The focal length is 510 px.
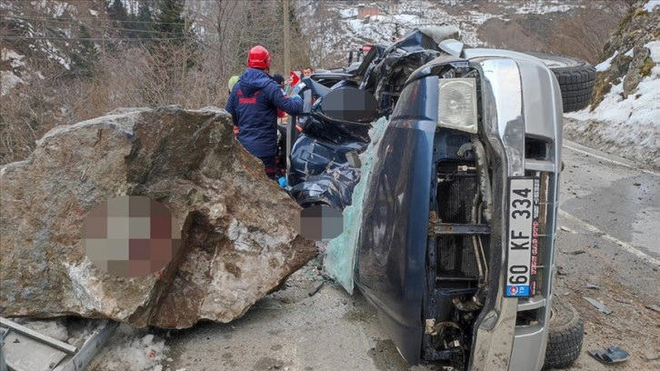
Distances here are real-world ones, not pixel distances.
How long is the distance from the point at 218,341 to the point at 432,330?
1289 millimetres

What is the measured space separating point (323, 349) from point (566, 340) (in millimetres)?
1303

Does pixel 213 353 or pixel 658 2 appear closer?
pixel 213 353

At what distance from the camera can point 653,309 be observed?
3541 mm

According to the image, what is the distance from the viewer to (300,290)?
352cm

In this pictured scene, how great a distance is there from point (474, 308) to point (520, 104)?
36.1 inches

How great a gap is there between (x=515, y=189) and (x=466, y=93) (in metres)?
0.48

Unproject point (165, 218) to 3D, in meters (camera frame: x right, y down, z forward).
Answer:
(-0.90, 0.18, 2.78)

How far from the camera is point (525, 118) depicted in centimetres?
212

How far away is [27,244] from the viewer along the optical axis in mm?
2625

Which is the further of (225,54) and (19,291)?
(225,54)

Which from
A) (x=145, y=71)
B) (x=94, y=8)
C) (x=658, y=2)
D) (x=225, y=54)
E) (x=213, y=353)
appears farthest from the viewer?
(x=94, y=8)

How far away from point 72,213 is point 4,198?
34 centimetres

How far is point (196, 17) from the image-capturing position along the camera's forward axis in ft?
88.6

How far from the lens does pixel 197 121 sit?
2932 mm

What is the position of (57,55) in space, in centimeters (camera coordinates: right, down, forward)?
(-1880, -901, 3506)

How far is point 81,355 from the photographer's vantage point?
2.51 m

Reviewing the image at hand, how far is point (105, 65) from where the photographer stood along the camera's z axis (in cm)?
2584

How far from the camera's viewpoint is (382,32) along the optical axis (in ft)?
53.9

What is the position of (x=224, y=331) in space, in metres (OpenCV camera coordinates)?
(-0.63, 0.87, 3.01)

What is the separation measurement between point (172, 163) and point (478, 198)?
1683 millimetres

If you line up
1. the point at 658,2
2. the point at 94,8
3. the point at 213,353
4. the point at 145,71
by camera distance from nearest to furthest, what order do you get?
the point at 213,353 → the point at 658,2 → the point at 145,71 → the point at 94,8
